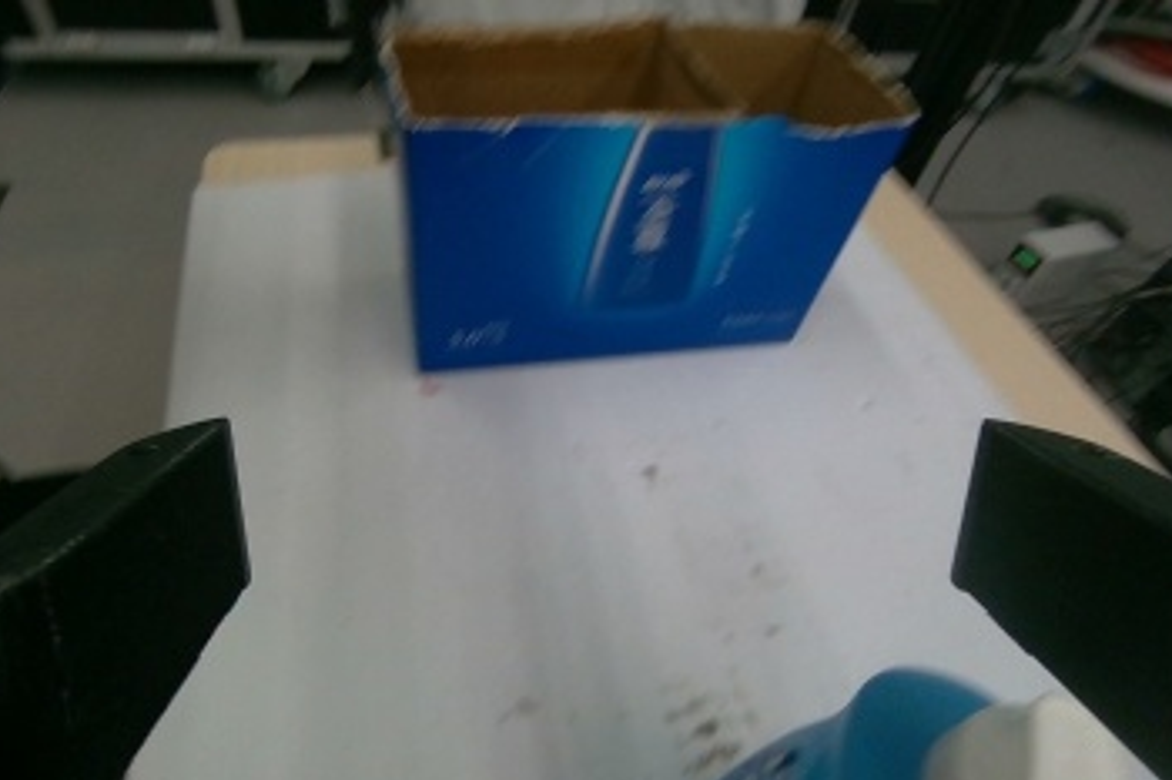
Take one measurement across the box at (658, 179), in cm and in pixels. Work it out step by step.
Physical span ≈ 24.6 cm
Opposite edges: (405, 202), (889, 160)
Span in the image = √((889 - 405)² + (202 - 160)²) = 486 px
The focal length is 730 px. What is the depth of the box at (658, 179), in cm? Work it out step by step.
Depth = focal length · physical span / span in the image = 730 · 24.6 / 486 = 37.0 cm
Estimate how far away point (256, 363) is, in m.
0.431
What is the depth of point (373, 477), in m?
0.388
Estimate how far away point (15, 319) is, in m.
1.362
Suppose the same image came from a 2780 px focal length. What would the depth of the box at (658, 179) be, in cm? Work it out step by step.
Depth = focal length · physical span / span in the image = 2780 · 24.6 / 486 = 140.7 cm
